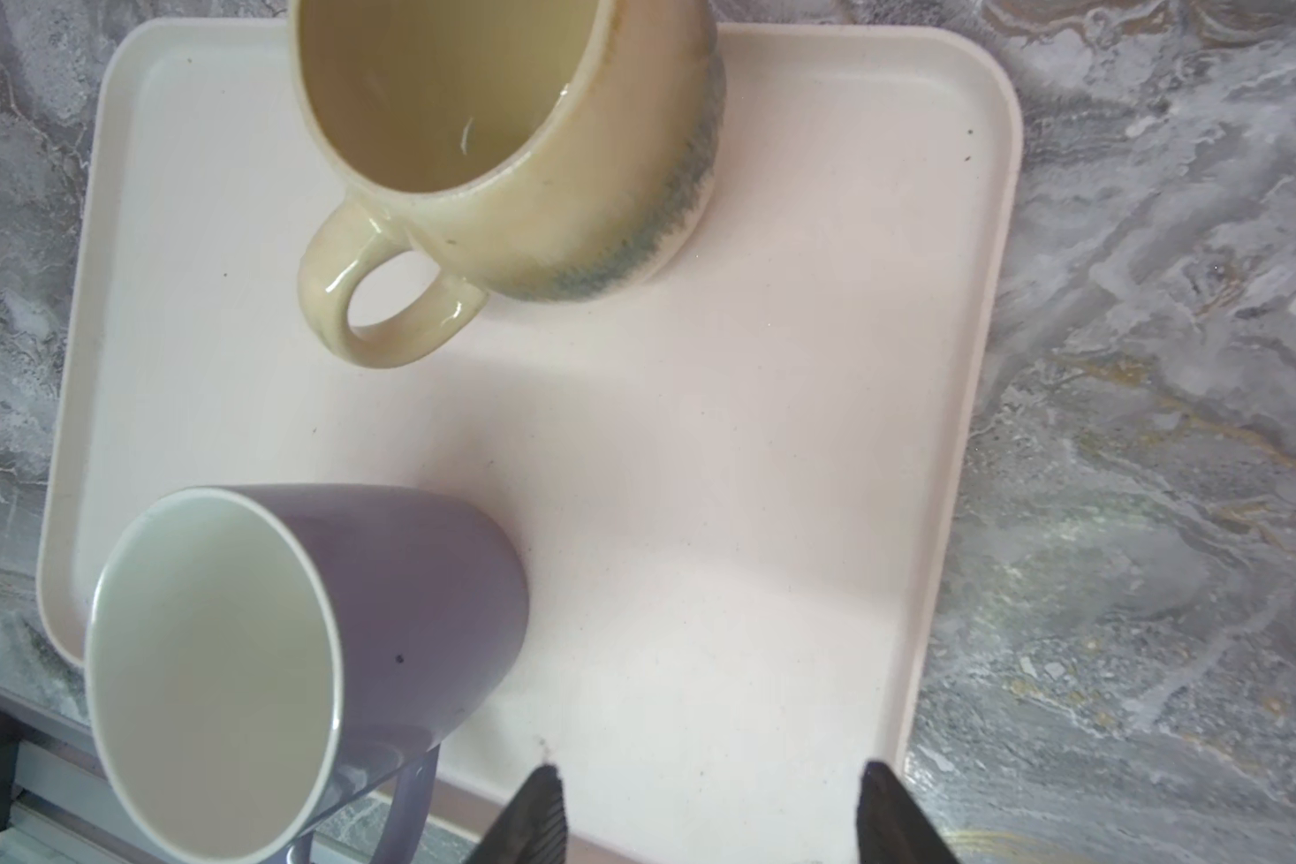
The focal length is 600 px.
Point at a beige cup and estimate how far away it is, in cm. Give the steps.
Location: (534, 212)
Edges: (325, 154), (714, 154)
Apparent size = 714 - 325 = 389 px
True size ≈ 9.1 cm
Depth = focal length × true size / apparent size = 600 × 9.1 / 389 = 14.0 cm
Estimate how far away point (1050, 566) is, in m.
0.177
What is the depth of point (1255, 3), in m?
0.165
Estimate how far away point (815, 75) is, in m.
0.192
